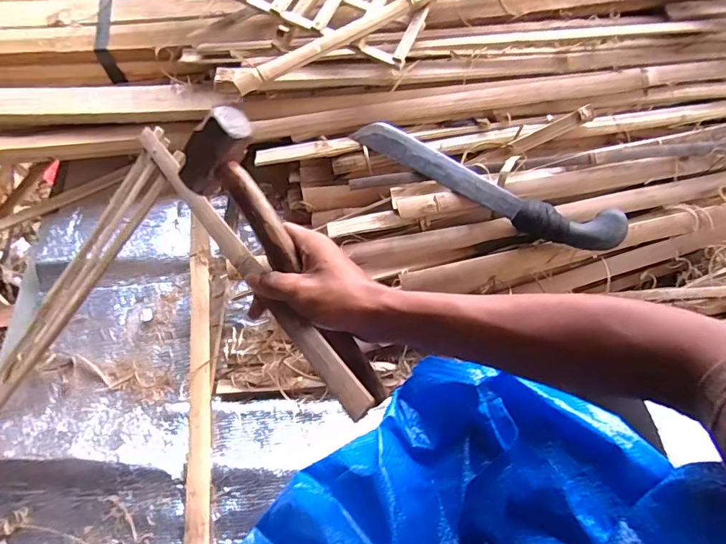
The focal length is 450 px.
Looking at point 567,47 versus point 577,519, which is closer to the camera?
point 577,519

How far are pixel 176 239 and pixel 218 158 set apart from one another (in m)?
0.43

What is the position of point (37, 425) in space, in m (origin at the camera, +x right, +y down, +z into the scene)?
(-0.441, 0.210, 0.625)

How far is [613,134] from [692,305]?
267 mm

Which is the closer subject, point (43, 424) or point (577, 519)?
point (577, 519)

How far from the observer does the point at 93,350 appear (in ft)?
2.23

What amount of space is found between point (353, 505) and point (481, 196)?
0.41m

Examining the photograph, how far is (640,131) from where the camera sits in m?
0.65

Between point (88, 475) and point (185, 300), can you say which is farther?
point (185, 300)

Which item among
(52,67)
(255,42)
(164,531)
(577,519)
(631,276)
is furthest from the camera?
(52,67)

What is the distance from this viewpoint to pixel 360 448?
1.470 feet

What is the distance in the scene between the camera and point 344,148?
657mm

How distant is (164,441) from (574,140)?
2.322 ft

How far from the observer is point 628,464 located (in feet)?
1.20

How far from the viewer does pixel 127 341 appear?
0.69m

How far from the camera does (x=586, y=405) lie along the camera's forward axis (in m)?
0.39

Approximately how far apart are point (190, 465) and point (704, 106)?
86.5 cm

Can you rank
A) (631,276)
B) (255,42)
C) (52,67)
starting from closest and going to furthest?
(631,276), (255,42), (52,67)

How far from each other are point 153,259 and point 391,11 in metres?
0.52

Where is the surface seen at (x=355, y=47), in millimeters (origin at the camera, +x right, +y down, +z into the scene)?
(-9, -314, 639)

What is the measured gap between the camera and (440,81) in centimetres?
66.9

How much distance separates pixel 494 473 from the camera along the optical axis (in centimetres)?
38.1

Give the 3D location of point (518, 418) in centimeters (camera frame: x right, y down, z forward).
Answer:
(14.3, 13.4, 39.8)
